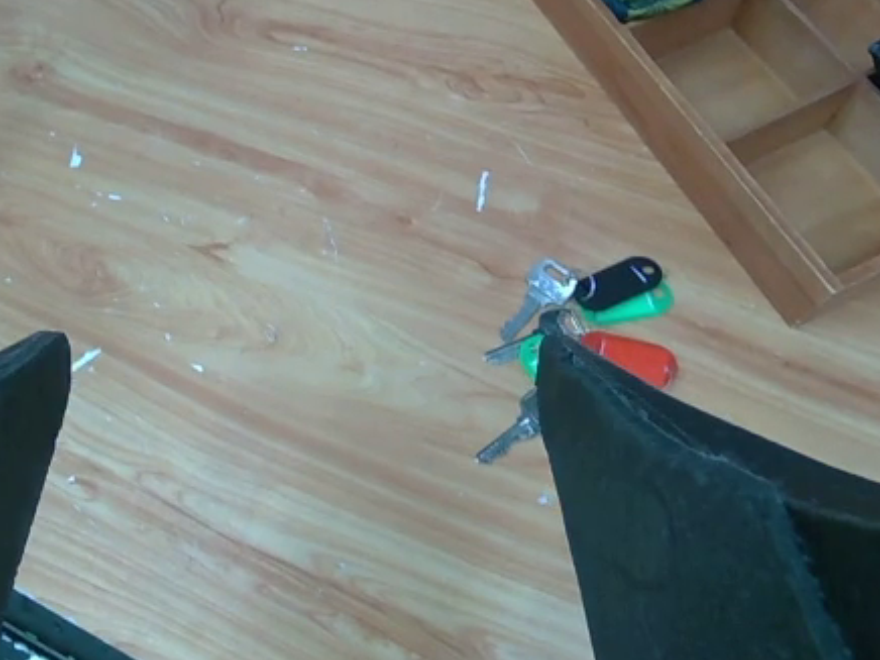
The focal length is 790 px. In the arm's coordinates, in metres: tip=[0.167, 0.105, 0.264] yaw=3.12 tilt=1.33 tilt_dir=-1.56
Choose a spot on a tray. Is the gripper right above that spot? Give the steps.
Tray: pixel (745, 89)
Spot straight below the gripper: (382, 527)
Error right in the picture ≈ 0.215 m
Error up in the picture ≈ 0.236 m
Picture right, in the arm's axes = (cos(yaw), sin(yaw)) = (cos(3.12), sin(3.12)) = (-1.000, 0.022)
Picture up, in the arm's axes = (-sin(yaw), cos(yaw)) = (-0.022, -1.000)
Move = error right × picture right + error up × picture up = 0.215 × (-1.000, 0.022) + 0.236 × (-0.022, -1.000) = (-0.220, -0.231) m
Goal = tip + move = (0.167, 0.105) + (-0.220, -0.231) = (-0.053, -0.126) m
Length of the move = √((-0.220)² + (-0.231)²) = 0.319 m
Lined up (within 0.02 m)? 0.319 ≥ 0.02, so no
